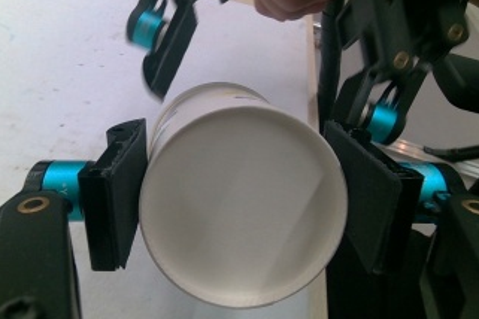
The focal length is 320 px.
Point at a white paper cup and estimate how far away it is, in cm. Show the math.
Pixel: (243, 193)
Edge pixels: (181, 288), (290, 117)
Span in pixels = √((290 - 181)² + (288 - 117)²) = 203 px
Actual span ≈ 5.3 cm
Depth = focal length × actual span / span in pixels = 320 × 5.3 / 203 = 8.4 cm
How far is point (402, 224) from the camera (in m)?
0.07
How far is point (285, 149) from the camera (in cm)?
8.4
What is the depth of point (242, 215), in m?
0.08
